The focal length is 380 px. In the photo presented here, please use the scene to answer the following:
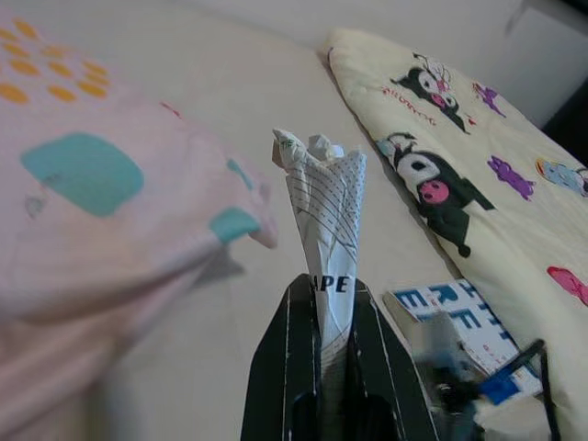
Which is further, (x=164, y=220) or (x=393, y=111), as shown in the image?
(x=393, y=111)

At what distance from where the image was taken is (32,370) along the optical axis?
0.176 metres

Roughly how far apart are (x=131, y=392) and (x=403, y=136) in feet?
2.001

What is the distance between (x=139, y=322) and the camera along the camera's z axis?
0.762 ft

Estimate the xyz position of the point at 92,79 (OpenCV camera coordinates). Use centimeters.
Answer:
(-13.1, -9.2, 24.1)

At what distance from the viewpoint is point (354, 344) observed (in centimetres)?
7.5

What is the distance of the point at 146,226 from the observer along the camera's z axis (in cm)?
21.5

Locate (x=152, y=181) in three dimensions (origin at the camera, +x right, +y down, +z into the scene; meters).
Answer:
(-0.087, -0.025, 0.228)

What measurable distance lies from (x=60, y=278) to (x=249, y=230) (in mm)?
134

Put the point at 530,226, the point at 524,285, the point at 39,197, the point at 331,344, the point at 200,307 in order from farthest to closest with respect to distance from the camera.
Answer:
the point at 530,226 > the point at 524,285 > the point at 200,307 > the point at 39,197 > the point at 331,344

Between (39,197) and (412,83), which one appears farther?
(412,83)

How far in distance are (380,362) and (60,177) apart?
18.7 cm

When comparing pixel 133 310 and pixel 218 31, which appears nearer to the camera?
pixel 133 310

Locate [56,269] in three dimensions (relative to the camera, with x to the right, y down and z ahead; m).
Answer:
(-0.114, 0.022, 0.180)

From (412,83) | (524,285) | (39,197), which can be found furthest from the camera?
(412,83)

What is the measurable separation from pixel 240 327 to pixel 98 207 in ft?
0.533

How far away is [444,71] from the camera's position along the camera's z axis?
1057mm

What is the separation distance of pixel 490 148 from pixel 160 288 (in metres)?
0.878

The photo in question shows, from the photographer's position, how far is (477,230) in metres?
0.550

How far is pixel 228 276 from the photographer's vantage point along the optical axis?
0.349 metres

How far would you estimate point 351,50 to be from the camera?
0.896 m

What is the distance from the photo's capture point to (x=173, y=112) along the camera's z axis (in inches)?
10.83

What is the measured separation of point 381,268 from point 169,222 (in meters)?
0.302
